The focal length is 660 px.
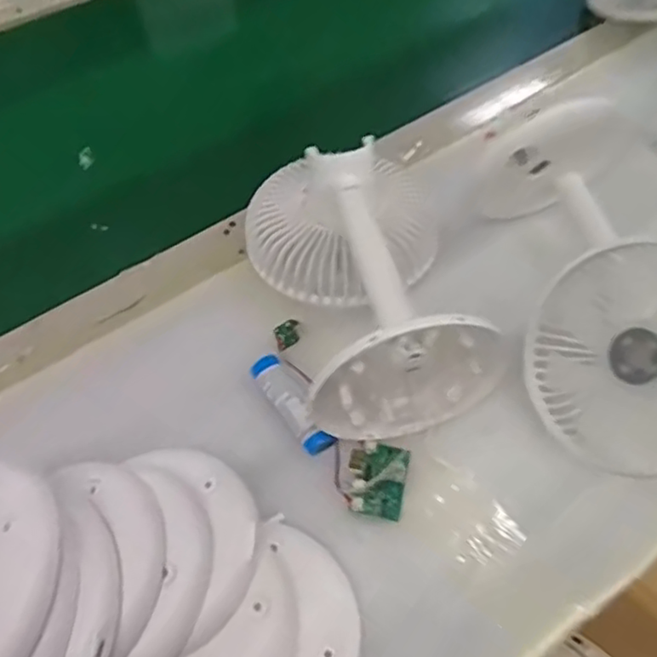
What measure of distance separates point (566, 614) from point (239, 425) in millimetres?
211

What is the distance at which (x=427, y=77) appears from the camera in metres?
0.632

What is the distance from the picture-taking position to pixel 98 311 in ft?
1.440

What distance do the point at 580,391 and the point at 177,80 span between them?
1.635 feet

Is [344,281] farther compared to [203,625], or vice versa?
[344,281]

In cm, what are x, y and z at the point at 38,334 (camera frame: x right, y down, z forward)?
(-19.0, 0.4, 43.2)

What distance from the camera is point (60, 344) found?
0.426 metres

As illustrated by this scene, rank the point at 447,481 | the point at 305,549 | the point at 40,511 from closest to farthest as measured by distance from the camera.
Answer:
the point at 40,511
the point at 305,549
the point at 447,481

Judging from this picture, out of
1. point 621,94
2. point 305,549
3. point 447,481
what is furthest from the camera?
point 621,94

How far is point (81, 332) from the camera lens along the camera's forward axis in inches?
16.94

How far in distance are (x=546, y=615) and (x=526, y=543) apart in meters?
0.038

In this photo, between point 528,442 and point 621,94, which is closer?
point 528,442

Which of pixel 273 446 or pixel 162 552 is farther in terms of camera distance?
pixel 273 446

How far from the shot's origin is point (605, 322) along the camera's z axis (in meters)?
0.387

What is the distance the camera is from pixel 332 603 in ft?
1.126

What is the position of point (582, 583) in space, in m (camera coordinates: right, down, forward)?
(0.139, 0.140, 0.361)

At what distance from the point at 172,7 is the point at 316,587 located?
572mm

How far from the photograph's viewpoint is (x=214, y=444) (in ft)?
1.279

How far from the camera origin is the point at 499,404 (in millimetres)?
398

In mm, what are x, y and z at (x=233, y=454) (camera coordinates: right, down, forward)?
(-56, 74, 389)

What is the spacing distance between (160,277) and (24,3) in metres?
0.333

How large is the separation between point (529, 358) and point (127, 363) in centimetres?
24.9

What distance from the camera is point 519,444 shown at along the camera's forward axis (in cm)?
39.3
